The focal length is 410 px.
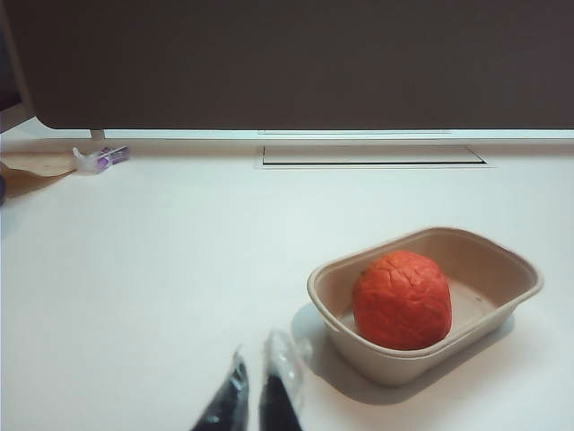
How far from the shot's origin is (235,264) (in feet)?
1.38

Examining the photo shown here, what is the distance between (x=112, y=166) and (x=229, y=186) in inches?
8.33

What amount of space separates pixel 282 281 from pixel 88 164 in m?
0.41

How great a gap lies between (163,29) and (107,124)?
0.21 m

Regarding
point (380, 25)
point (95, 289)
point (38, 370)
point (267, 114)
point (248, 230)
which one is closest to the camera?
point (38, 370)

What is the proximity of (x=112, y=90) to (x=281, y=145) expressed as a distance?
313 mm

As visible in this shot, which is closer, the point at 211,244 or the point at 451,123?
the point at 211,244

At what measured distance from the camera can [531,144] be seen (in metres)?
0.77

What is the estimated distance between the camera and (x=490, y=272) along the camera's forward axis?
1.208 ft

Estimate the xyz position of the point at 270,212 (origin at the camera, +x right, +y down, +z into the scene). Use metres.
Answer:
(-0.031, -0.006, 0.525)

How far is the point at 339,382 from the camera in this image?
0.29m

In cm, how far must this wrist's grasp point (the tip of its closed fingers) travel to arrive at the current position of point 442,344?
19.8

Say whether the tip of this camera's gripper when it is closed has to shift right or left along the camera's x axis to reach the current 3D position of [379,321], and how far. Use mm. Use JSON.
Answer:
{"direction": "right", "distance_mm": 68}

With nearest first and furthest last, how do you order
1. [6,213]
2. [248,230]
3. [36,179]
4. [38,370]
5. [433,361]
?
1. [433,361]
2. [38,370]
3. [248,230]
4. [6,213]
5. [36,179]

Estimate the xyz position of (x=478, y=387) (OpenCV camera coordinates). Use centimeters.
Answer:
(12.9, 12.0, 28.8)

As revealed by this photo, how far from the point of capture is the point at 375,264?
0.30m

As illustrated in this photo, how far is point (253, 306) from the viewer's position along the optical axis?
0.36 meters

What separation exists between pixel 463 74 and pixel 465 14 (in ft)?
0.32

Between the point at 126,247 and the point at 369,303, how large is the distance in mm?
288

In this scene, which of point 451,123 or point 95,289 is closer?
point 95,289

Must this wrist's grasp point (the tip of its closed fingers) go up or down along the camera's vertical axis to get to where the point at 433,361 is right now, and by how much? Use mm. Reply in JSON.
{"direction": "down", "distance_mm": 59}

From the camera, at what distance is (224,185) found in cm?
59.8

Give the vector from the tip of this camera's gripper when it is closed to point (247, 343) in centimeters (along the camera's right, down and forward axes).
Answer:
(-2.9, 6.3, 22.9)

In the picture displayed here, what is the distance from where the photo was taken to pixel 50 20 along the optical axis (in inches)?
25.96

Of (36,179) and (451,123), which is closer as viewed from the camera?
(36,179)

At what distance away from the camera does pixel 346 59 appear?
2.304 feet

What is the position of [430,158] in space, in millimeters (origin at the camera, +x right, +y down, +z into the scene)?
(233, -100, 703)
